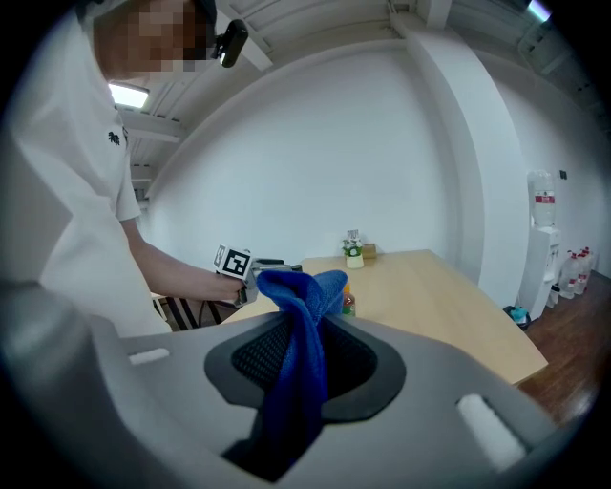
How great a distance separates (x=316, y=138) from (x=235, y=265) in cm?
116.9

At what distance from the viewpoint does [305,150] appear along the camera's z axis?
1075mm

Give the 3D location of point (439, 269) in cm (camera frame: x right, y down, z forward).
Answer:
(66.9, 14.3, 57.0)

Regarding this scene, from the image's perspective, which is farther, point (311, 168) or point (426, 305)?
point (311, 168)

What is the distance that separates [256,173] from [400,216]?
1305mm

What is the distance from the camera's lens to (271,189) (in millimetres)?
1251

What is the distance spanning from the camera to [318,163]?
106.5cm

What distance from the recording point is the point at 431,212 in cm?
84.1

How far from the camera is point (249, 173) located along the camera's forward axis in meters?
1.30

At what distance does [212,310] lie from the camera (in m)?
1.43

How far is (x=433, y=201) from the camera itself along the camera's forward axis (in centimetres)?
81.9

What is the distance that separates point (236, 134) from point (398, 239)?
1878 millimetres

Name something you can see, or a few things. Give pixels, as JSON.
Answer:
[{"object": "cloth", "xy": [301, 344]}]

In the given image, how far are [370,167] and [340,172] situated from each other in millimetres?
230

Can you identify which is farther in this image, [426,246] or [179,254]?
[179,254]

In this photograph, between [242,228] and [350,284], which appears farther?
[242,228]

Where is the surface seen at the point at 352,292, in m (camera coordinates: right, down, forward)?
(0.196, 0.220, 0.586)

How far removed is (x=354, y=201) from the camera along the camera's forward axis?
1.03 meters
